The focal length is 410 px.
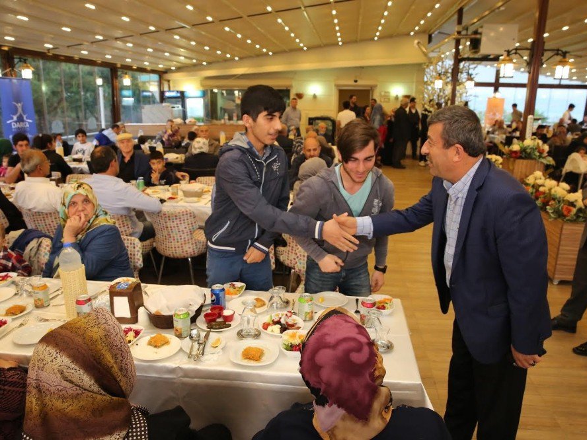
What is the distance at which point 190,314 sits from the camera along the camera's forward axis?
75.0 inches

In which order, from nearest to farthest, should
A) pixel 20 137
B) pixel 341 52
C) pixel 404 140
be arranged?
pixel 20 137 → pixel 404 140 → pixel 341 52

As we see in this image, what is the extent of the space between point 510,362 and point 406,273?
301cm

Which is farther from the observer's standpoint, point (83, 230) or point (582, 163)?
point (582, 163)

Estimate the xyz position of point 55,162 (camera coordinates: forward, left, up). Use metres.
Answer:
(6.42, 3.74, 0.90)

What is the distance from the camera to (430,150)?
5.49ft

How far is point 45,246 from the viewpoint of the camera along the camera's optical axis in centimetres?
294

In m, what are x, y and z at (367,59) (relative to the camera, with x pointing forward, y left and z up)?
(16.22, -2.96, 6.45)

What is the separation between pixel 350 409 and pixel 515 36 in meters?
9.58

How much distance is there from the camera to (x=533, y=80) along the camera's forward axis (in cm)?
672

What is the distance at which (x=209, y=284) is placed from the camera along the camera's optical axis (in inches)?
97.7

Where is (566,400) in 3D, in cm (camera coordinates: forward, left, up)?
(265, -179, -119)

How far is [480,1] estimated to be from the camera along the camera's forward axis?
10.5 m

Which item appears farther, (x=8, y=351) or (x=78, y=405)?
(x=8, y=351)

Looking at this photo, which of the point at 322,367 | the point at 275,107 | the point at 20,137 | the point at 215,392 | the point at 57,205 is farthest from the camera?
the point at 20,137

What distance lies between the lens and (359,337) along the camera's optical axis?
105cm

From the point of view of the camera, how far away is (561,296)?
4155 mm

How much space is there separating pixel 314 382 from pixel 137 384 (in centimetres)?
105

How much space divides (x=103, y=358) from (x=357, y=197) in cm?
157

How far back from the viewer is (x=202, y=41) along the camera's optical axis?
11821mm

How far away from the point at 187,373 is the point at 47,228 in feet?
10.9

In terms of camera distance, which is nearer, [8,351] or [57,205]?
[8,351]

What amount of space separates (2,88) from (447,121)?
10.6 metres
